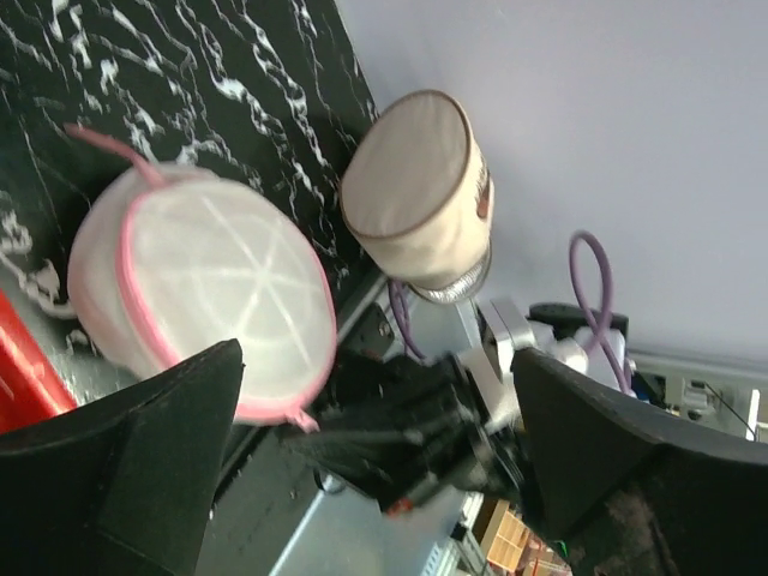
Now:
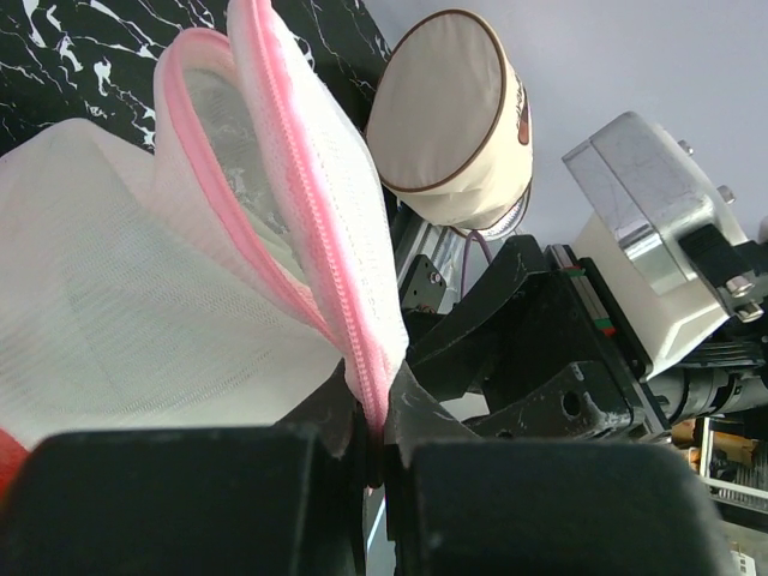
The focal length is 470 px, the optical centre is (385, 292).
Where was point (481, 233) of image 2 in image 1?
[436, 294]
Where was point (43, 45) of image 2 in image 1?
[60, 36]
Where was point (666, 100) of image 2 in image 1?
[613, 208]
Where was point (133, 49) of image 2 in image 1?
[141, 57]
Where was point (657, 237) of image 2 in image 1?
moved
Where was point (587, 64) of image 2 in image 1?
[549, 163]
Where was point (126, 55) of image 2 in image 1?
[133, 62]
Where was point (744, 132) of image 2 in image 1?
[676, 249]
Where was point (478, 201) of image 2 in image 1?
[431, 260]
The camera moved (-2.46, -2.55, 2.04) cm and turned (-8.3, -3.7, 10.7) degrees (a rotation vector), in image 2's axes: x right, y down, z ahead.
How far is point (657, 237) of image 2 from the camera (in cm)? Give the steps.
In image 1: it moved, so can't triangulate
Depth by eye: about 12.1 cm
